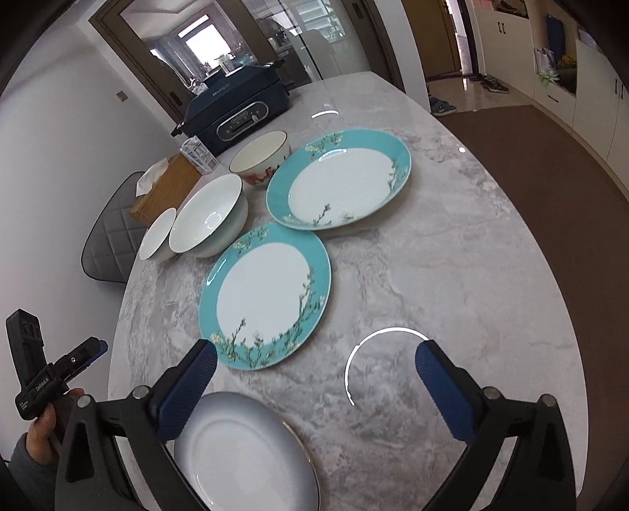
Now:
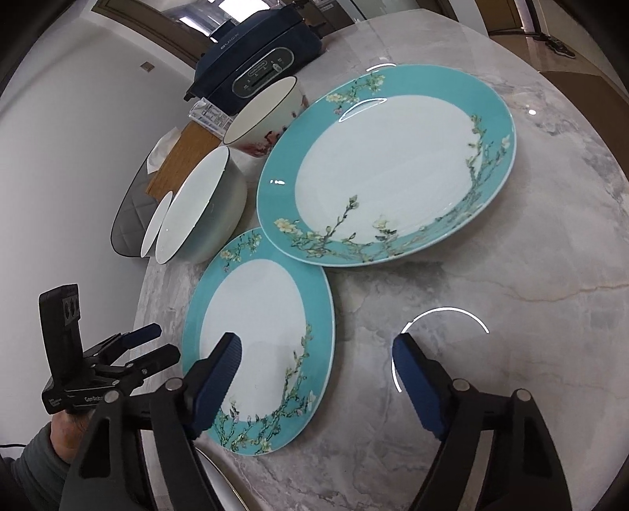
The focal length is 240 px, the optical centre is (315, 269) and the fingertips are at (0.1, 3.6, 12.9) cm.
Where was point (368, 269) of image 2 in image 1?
[339, 236]
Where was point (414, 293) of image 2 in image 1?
[366, 243]
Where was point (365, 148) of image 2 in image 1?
[331, 179]
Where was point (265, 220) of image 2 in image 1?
[277, 216]
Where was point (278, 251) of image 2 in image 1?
[281, 236]
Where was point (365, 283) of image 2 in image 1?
[339, 243]
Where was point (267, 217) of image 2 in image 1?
[278, 214]
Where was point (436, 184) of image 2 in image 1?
[372, 194]
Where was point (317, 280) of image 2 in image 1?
[313, 243]
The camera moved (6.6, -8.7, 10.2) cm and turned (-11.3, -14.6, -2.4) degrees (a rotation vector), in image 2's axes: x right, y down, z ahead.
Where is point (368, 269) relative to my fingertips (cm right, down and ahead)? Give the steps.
Match in image 1: (339, 236)
Lens distortion: small
Corrected for the turn = (339, 236) rotated by (11.3, 14.6, 2.4) degrees = (410, 184)
Parallax in y = 184 − 269 = -85 px
Pixels from centre = 184 − 269 = -85 px
Depth = (focal length × move down − pixels from centre × move ahead) / parallax = (240 × (-8.7) − (-85) × 10.2) / (-85) = (-2088 − (-867)) / (-85) = -1221 / (-85) = 14.4 cm
Right of the camera = (x − centre x) × depth / focal length = (368 − 315) × 14.4 / 240 = 3.2 cm
Down from the camera = (y − centre y) × depth / focal length = (269 − 269) × 14.4 / 240 = 0.0 cm
Offset = (right, down, depth) − fingertips = (3.2, 0.0, 14.4) − (0.1, 3.6, 12.9) = (3.1, -3.6, 1.5) cm
Between the fingers? no
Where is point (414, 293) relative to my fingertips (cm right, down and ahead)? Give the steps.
Match in image 1: (366, 243)
Lens distortion: small
Corrected for the turn = (366, 243) rotated by (11.3, 14.6, 2.4) degrees = (442, 192)
Parallax in y = 192 − 293 = -101 px
Pixels from centre = 192 − 269 = -77 px
Depth = (focal length × move down − pixels from centre × move ahead) / parallax = (240 × (-8.7) − (-77) × 10.2) / (-101) = (-2088 − (-785.4)) / (-101) = -1302.6 / (-101) = 12.9 cm
Right of the camera ≈ 5.7 cm
Down from the camera ≈ 1.3 cm
Offset = (right, down, depth) − fingertips = (5.7, 1.3, 12.9) − (0.1, 3.6, 12.9) = (5.6, -2.3, 0.0) cm
Between the fingers? no
